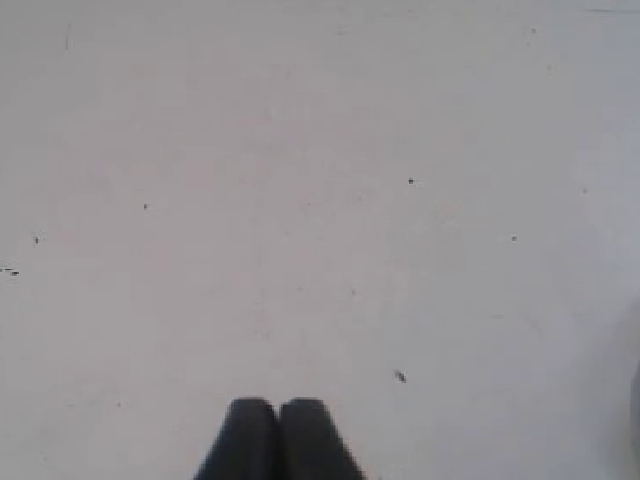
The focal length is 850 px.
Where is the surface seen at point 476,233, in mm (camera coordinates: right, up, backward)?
(53, 2, -296)

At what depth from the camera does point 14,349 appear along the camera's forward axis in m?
0.28

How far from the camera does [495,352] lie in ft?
0.86

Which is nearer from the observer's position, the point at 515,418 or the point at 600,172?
the point at 515,418

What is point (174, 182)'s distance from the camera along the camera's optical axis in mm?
326

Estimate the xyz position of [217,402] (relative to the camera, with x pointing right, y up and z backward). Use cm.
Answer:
(-3.1, -5.0, -25.9)

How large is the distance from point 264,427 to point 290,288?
0.596 ft

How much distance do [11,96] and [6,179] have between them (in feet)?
0.18

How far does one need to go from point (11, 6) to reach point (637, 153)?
304mm

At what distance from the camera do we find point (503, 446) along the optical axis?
0.798ft

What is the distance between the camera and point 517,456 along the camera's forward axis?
24.1cm

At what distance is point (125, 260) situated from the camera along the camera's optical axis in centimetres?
30.1

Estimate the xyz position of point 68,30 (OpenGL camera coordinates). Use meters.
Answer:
(-0.121, 0.101, -0.405)

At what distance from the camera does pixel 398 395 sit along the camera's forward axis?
256 mm

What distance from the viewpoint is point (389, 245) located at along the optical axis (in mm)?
296

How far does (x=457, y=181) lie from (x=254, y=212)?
0.07m

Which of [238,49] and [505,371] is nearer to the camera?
[505,371]

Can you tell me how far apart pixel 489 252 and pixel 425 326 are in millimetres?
38

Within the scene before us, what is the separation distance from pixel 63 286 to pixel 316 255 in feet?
0.29

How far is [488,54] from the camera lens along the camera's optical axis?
36.2 cm

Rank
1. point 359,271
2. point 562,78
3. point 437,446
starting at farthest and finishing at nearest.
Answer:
point 562,78 > point 359,271 > point 437,446

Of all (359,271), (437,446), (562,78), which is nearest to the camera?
(437,446)

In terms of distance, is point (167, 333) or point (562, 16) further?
point (562, 16)
